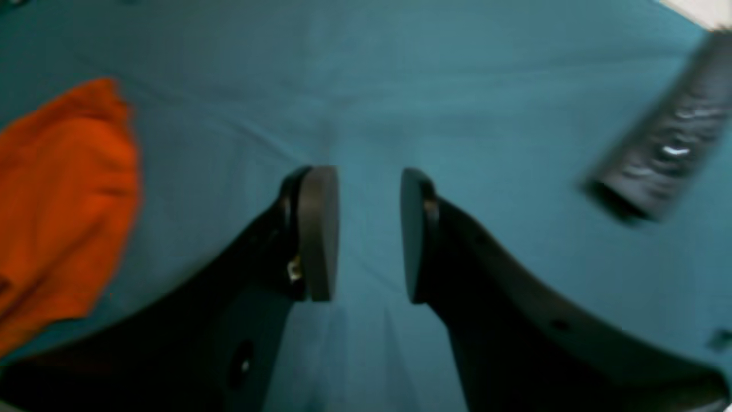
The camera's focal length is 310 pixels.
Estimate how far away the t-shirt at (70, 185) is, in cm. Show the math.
Real size ≈ 16.9 cm
Opposite edges: (70, 89), (70, 319)
Size in the image = 319 − 89 = 230 px
Depth = focal length × real size / size in the image = 310 × 16.9 / 230 = 22.8 cm
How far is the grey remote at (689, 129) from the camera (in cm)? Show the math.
Real size ≈ 4.3 cm
Opposite edges: (659, 104), (713, 149)
Size in the image = √((713 − 659)² + (149 − 104)²) = 70 px
Depth = focal length × real size / size in the image = 310 × 4.3 / 70 = 19.0 cm
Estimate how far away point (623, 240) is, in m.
0.19
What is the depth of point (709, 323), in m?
0.18
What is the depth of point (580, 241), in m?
0.20
